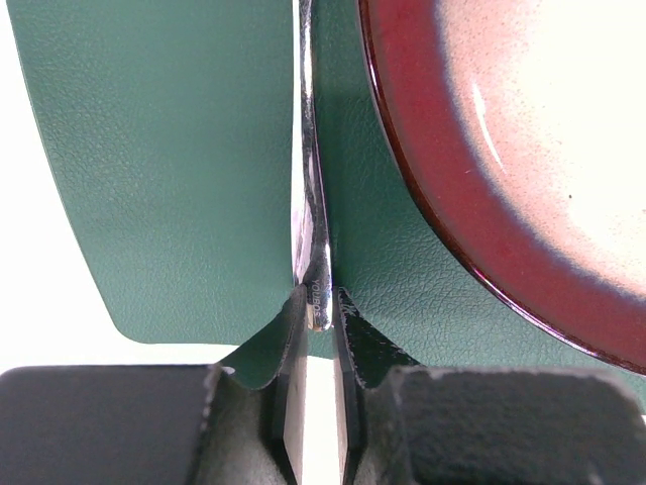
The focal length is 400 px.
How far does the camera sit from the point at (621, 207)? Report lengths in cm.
9.6 centimetres.
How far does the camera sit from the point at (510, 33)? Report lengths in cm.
8.6 centimetres.
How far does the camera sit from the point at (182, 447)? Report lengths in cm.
3.0 centimetres.
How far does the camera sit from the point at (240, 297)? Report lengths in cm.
16.7 centimetres.
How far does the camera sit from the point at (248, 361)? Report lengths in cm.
8.0 centimetres.
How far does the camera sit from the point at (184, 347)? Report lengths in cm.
19.8 centimetres.
